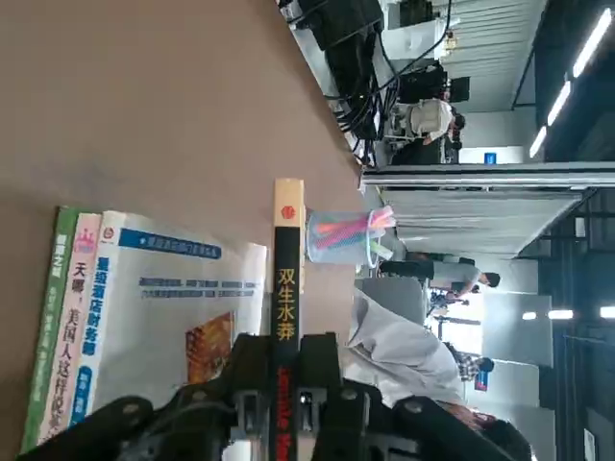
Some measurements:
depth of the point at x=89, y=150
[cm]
22.2
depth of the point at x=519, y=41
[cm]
517.8
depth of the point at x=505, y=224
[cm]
487.0
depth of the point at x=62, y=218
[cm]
20.4
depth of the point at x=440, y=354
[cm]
116.5
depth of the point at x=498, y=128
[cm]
544.3
